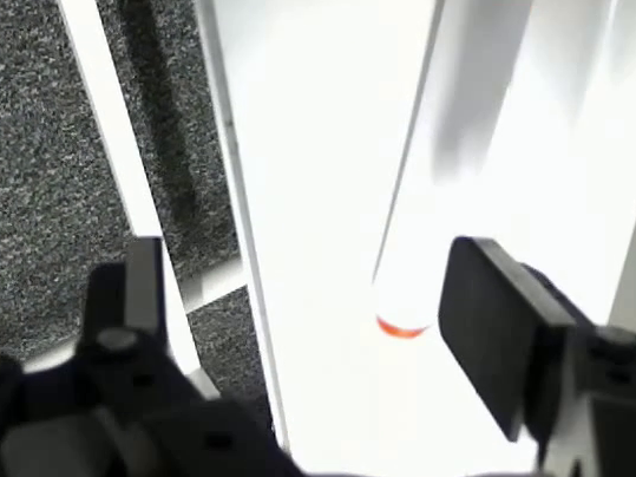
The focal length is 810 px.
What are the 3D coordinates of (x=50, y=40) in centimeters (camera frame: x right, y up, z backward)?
(-27.3, 20.3, -80.5)

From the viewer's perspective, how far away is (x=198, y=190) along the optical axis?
1.01 metres

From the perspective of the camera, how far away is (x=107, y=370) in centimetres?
11.6

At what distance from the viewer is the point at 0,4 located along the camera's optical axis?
75.6 cm

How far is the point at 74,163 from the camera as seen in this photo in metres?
0.89

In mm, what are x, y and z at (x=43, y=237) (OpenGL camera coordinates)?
(-325, 2, -923)

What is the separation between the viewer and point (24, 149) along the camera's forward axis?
2.783 feet

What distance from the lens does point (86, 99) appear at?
0.86 meters

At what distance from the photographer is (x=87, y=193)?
0.93 meters

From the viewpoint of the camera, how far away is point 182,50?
896mm

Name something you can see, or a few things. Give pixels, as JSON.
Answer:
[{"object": "white whiteboard tray", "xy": [313, 110]}, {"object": "orange marker", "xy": [484, 63]}]
